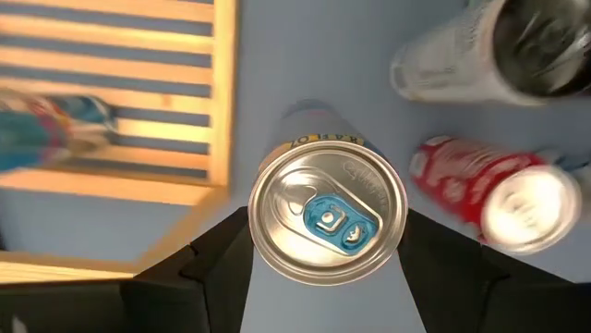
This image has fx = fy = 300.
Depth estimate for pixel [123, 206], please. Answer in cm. 30.3
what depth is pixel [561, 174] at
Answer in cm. 16.8
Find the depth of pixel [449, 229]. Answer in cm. 8.6
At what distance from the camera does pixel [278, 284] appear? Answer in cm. 32.4
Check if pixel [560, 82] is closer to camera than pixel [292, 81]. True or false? true
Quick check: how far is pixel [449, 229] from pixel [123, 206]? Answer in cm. 31.2
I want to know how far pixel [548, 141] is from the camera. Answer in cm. 28.2
